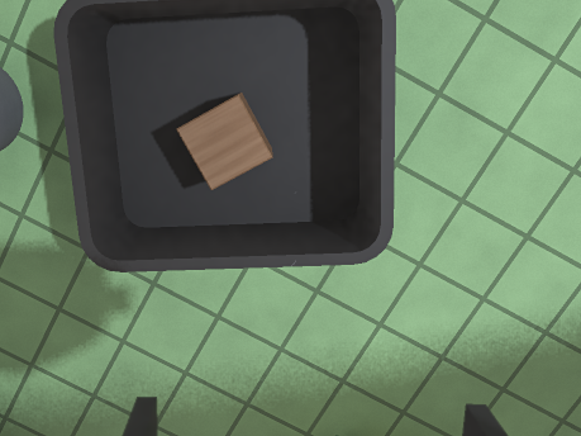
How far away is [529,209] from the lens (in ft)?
0.98

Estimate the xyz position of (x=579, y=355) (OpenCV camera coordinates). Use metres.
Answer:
(0.170, 0.081, 0.325)

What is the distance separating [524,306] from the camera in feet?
1.03

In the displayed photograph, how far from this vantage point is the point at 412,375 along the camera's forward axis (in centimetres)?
32.5

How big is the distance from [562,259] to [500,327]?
53mm

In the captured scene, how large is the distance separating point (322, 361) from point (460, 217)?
11.8cm

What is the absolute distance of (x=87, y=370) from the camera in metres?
0.32

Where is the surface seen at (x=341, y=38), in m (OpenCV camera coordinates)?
(0.026, -0.094, 0.268)

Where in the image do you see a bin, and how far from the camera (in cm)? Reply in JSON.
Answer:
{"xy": [195, 62], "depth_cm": 26.7}

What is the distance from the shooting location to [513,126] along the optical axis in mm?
287

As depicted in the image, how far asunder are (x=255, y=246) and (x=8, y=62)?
0.17 m

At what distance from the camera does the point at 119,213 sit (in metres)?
0.28

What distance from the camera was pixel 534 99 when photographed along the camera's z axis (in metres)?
0.28

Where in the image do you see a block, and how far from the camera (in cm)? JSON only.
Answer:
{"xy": [225, 141], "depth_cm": 24.5}

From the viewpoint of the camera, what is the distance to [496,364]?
32.5 centimetres
